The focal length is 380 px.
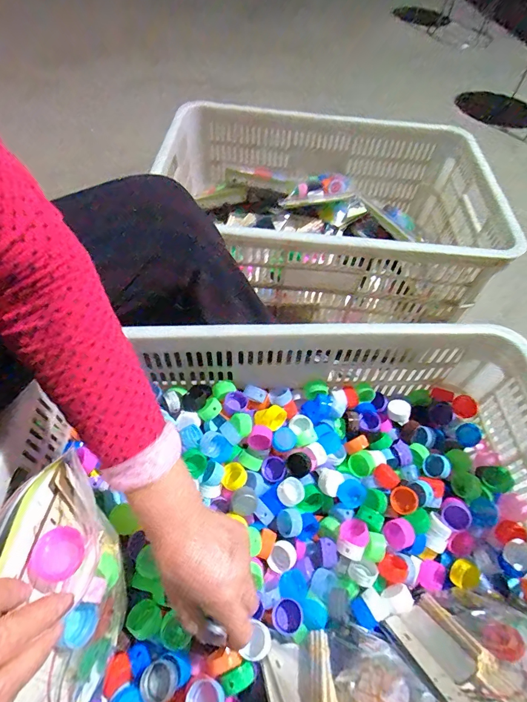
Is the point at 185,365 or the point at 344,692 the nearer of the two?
the point at 344,692

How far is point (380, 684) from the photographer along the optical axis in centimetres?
32.2

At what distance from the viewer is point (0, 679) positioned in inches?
7.41

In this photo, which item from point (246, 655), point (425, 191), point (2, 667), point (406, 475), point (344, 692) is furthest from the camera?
point (425, 191)

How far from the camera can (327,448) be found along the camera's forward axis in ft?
1.74

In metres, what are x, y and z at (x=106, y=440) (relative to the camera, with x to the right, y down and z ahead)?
(-0.127, 0.072, 0.306)

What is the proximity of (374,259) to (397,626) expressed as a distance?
47.2cm

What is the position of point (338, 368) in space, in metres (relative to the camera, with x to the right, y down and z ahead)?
(0.106, 0.024, 0.530)

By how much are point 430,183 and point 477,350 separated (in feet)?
1.70

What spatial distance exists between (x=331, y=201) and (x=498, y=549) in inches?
24.58

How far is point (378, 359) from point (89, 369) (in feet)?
1.20

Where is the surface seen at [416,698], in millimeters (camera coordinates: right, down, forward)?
(125, 285, 309)

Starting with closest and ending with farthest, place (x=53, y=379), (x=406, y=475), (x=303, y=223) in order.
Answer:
(x=53, y=379), (x=406, y=475), (x=303, y=223)

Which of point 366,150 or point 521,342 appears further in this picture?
point 366,150

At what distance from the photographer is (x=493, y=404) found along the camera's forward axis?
51.4 cm

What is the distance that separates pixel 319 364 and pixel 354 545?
0.22 metres

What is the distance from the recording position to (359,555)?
433 millimetres

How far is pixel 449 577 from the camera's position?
44.9cm

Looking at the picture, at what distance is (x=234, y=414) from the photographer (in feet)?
1.67

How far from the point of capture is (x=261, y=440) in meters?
0.51

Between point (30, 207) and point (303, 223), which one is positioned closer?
point (30, 207)

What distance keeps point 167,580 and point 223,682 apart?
0.13 m

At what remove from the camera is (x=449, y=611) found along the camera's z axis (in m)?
0.40
